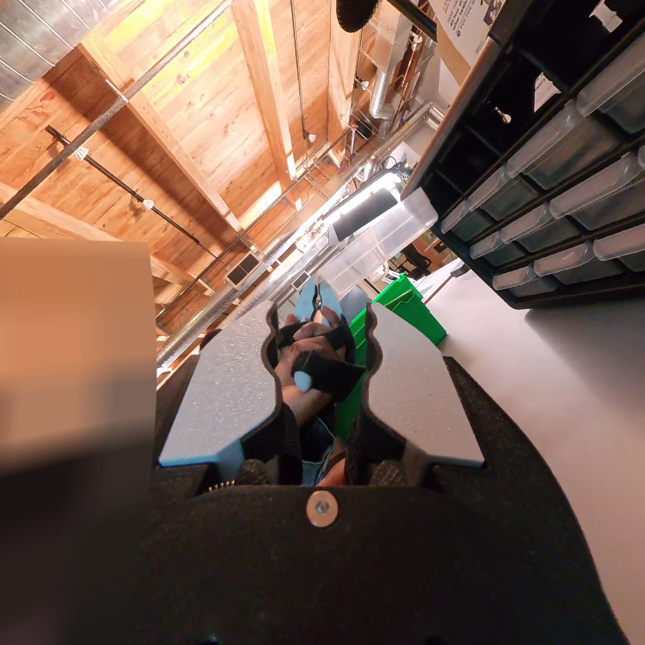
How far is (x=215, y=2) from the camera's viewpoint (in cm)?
224.1

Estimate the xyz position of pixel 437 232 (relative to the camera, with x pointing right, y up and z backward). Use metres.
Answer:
(0.144, 0.113, -0.340)

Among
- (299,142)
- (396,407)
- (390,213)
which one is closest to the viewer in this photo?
(396,407)

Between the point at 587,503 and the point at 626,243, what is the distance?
176mm

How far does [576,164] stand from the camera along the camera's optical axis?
186mm

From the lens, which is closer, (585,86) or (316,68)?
(585,86)

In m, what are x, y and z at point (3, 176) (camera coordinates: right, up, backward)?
(-2.430, 1.112, -2.062)

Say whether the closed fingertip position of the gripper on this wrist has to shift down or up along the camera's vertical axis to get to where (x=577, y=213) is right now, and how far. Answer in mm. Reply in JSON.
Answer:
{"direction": "up", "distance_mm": 77}

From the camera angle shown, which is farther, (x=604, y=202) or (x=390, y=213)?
(x=390, y=213)

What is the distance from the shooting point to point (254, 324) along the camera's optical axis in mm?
108

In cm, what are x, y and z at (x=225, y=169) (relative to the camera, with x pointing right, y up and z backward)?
(-133.0, 210.5, -371.4)

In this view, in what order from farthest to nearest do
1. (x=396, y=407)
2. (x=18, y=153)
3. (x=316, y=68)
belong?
(x=316, y=68) > (x=18, y=153) > (x=396, y=407)

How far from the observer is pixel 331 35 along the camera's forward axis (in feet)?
11.07

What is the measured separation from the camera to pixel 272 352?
4.04 inches

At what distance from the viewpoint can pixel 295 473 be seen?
20.6cm

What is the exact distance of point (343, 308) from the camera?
121.3 cm

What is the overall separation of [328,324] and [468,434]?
235 millimetres

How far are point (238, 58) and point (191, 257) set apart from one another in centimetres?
287.4

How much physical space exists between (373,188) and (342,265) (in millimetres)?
683

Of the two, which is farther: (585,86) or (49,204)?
(49,204)

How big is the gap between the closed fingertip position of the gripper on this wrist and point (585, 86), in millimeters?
194

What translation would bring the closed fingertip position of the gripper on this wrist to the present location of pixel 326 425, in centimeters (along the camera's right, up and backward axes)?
(0.5, -12.4, -16.0)

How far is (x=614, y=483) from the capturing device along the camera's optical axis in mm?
139

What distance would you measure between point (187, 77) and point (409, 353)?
139.72 inches

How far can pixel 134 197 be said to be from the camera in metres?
2.87

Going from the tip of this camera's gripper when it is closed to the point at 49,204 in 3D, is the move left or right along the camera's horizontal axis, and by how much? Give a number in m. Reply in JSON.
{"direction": "left", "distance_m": 2.463}

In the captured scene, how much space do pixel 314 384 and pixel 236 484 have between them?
0.17m
